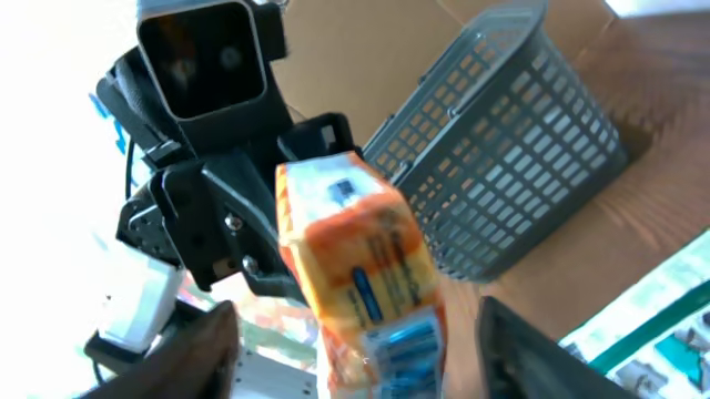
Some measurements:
**State the up/down offset of the orange Kimberly-Clark tissue pack from the gripper's pointing line in the tool frame. Roughly is fine.**
up by 4cm

**Please tell me the depth of the orange Kimberly-Clark tissue pack as seen from the camera. Roughly is fine.**
6cm

